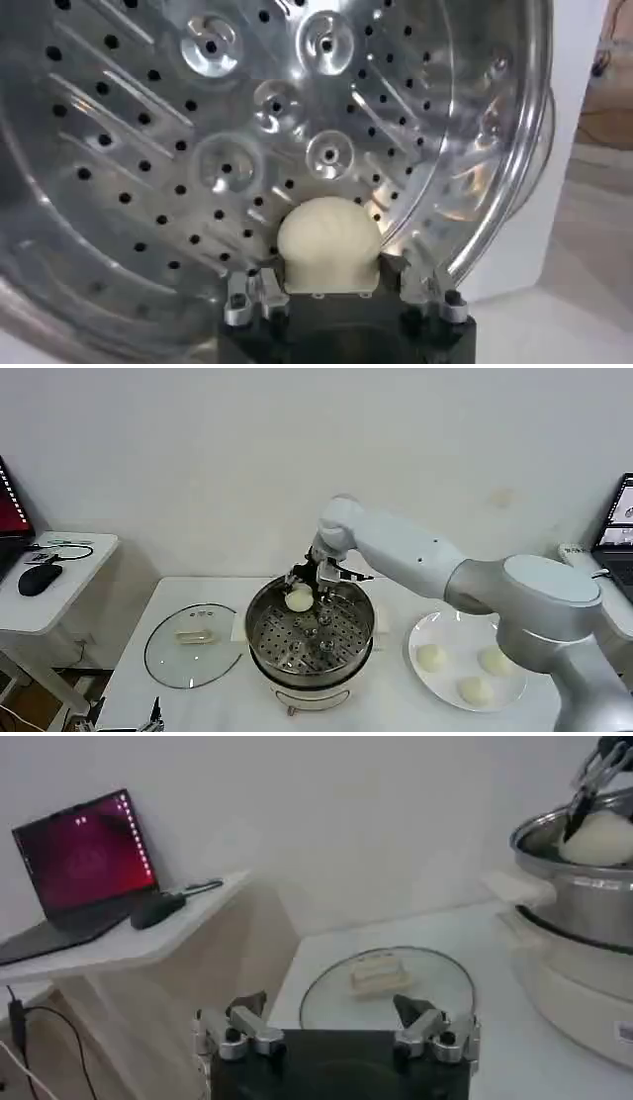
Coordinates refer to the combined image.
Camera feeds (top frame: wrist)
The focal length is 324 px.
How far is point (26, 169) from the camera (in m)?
0.16
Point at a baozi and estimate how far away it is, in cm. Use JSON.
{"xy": [329, 242], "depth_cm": 19.7}
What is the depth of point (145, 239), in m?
0.20
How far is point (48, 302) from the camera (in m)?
0.14
